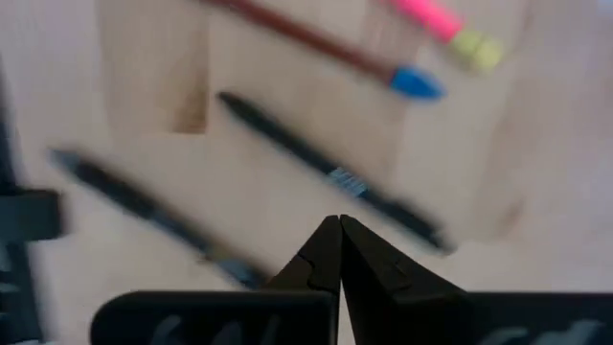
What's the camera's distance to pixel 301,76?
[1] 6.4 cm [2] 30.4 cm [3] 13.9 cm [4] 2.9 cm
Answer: 3
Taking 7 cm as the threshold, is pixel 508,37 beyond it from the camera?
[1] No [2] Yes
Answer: 2
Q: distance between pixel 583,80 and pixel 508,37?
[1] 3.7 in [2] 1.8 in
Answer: 2
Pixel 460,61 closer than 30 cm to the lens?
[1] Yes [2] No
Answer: 1
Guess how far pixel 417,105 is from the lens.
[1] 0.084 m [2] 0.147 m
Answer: 2
